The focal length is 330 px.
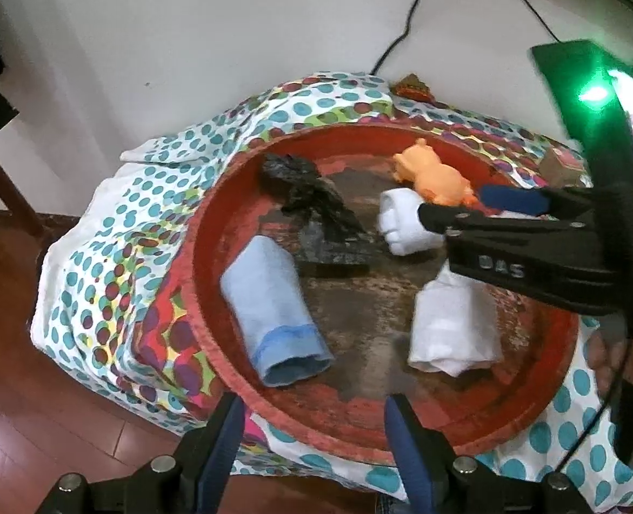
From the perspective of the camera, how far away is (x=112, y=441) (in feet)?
2.217

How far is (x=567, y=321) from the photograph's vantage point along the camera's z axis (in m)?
0.204

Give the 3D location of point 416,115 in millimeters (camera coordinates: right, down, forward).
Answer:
(136, -201, 418)

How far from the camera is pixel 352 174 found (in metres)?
0.343

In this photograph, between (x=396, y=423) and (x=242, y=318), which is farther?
(x=242, y=318)

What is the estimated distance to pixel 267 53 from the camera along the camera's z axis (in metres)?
0.485

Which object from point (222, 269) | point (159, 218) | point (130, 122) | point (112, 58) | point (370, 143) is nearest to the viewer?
point (222, 269)

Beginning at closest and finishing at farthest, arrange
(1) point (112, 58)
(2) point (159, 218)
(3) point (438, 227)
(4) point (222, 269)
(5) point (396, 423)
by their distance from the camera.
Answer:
(5) point (396, 423) → (3) point (438, 227) → (4) point (222, 269) → (2) point (159, 218) → (1) point (112, 58)

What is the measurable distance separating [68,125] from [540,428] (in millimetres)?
1105

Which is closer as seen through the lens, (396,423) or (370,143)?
(396,423)

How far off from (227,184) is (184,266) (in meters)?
0.096

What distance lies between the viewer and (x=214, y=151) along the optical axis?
543 mm

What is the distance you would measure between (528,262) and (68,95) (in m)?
0.956

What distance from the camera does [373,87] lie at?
43.4 centimetres

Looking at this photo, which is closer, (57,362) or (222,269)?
(222,269)

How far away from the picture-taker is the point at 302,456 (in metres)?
0.188

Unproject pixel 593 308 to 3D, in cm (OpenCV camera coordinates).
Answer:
(10.1, 1.4, 8.9)

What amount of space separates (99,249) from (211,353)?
0.359m

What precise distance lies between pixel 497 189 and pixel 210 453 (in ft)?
0.775

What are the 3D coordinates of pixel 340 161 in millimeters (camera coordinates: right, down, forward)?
(26, -106, 355)

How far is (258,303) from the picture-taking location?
19.8 centimetres

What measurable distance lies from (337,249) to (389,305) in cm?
5.9

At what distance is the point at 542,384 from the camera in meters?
0.180
